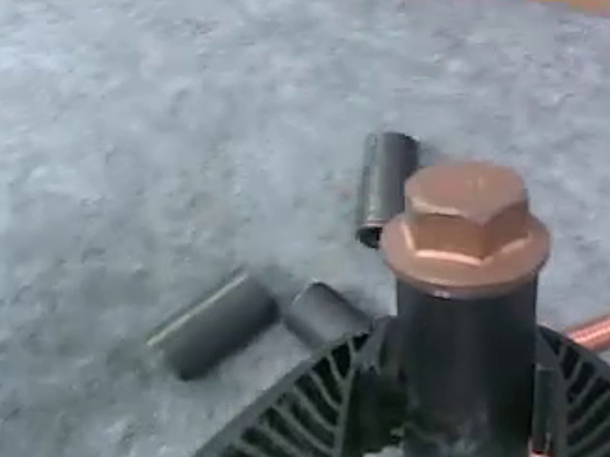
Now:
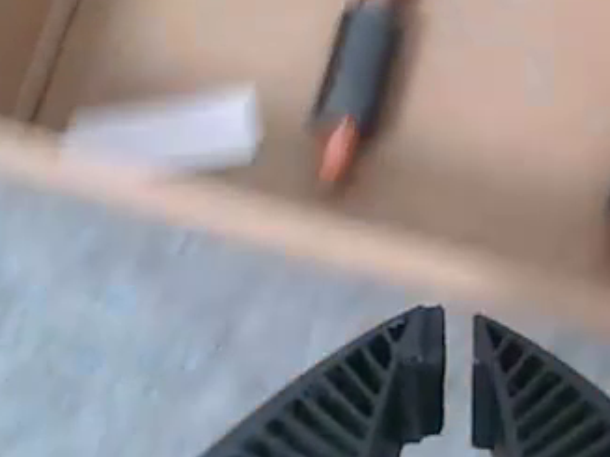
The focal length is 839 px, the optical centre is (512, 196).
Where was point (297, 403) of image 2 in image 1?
on the gripper
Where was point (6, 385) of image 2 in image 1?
[308, 71]
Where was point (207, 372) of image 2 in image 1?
[447, 60]
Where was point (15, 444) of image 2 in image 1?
[313, 104]
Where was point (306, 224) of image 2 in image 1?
out of view
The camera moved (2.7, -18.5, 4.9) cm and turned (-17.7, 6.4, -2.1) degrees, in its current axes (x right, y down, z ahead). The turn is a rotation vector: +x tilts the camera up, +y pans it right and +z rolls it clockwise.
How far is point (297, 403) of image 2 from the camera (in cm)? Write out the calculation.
In image 1: it moves with the camera, so can't triangulate
Estimated depth ≈ 10.7 cm
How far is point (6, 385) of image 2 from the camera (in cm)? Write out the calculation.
In image 1: (308, 71)
Lens distortion: small
Corrected for the turn = (308, 71) rotated by (17.7, -6.4, 2.1) degrees = (188, -238)
Shift in y = -238 - 385 = -623 px
Pixels from centre = -238 - 196 = -434 px
Depth = (focal length · move down - pixels from centre · move ahead) / shift = (839 · (-18.5) - (-434) · 4.9) / (-623) = (-15521.5 - (-2126.6)) / (-623) = -13394.9 / (-623) = 21.5 cm
